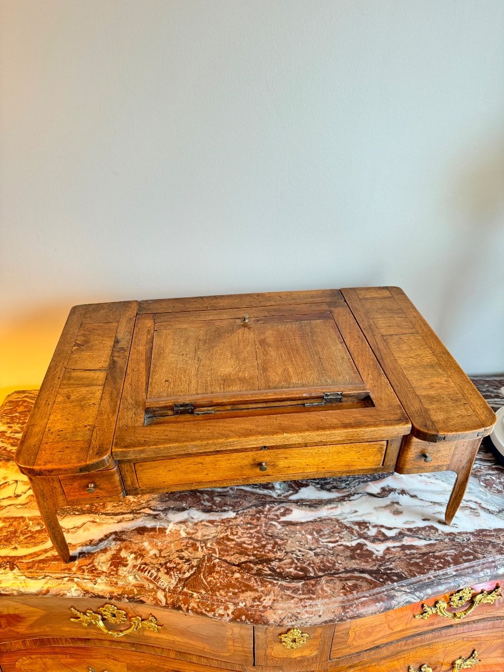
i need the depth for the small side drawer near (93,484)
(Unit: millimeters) Roughly 874 millimeters.
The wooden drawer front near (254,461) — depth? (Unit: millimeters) Roughly 908 millimeters.
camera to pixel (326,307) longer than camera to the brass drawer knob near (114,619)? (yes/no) Yes.
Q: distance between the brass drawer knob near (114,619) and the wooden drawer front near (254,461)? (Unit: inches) Roughly 13.1 inches.
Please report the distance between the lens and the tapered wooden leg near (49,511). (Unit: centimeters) Roughly 89.2 centimeters.
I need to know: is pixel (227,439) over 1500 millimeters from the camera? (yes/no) No.
